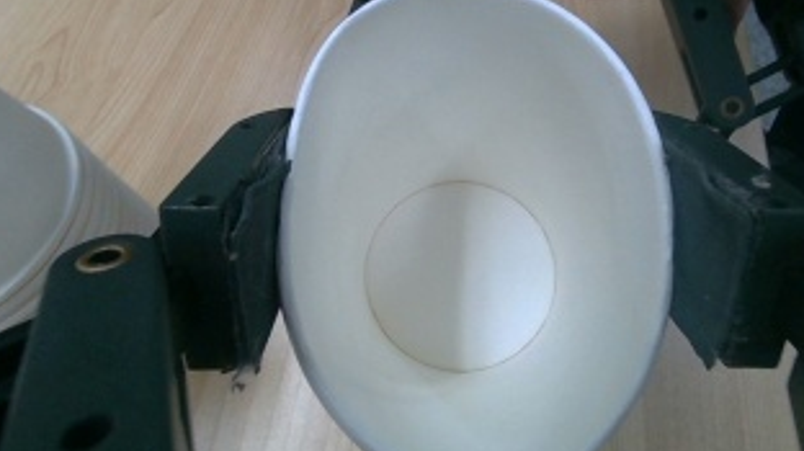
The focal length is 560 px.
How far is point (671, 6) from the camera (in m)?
0.136
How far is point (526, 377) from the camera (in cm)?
10.1
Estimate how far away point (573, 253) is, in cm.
10.6
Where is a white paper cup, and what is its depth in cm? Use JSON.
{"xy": [478, 233], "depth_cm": 11.7}
